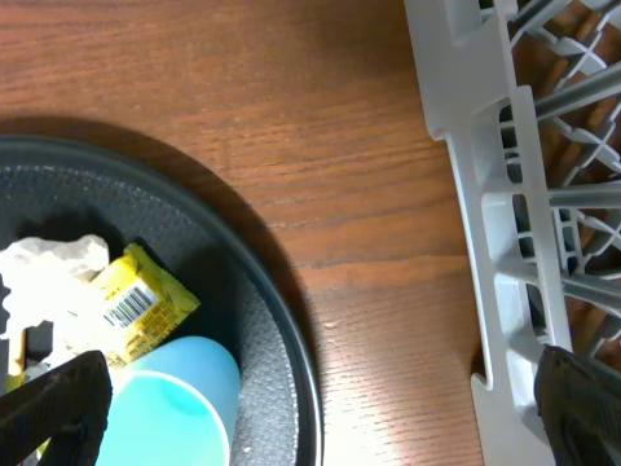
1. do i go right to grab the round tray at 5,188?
no
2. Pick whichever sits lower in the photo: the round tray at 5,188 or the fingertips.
In the photo, the fingertips appear lower than the round tray at 5,188.
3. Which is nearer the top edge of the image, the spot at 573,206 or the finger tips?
The spot at 573,206 is closer to the top edge than the finger tips.
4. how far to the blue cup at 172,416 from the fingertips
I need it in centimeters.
My estimate: 19.9 cm.
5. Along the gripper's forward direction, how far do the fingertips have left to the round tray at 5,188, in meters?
About 0.174 m along the axis.
